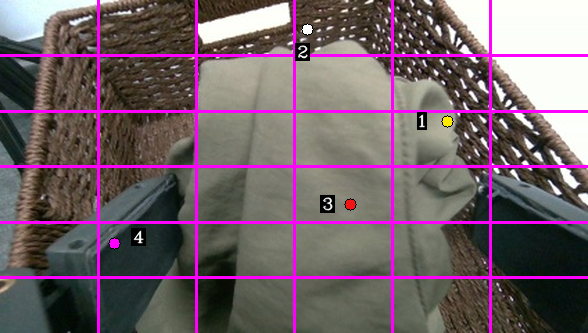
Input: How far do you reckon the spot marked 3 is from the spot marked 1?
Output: around 3.2 cm
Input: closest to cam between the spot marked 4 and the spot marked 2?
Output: the spot marked 4
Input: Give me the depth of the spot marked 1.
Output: around 7.3 cm
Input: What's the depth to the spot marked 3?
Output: around 6.9 cm
